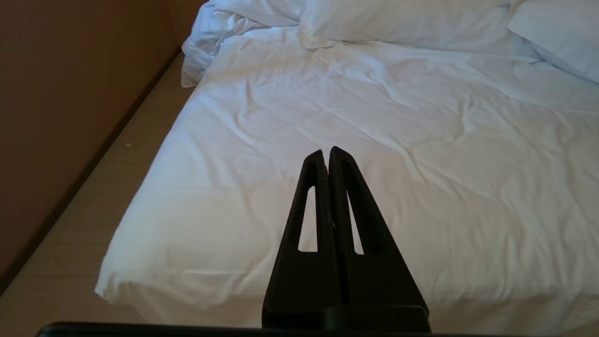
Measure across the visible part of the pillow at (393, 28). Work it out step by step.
Real size ~ 64.8 cm
Edge pixels: (300, 28), (507, 28)
Apparent size = 507 - 300 = 207 px
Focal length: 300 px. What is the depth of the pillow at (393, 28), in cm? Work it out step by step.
Distance = focal length * real size / apparent size = 300 * 64.8 / 207 = 93.9 cm
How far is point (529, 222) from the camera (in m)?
0.480
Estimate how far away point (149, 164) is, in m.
1.528
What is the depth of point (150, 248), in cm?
48.6
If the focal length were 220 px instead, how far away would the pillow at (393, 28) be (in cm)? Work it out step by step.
Distance = focal length * real size / apparent size = 220 * 64.8 / 207 = 68.9 cm
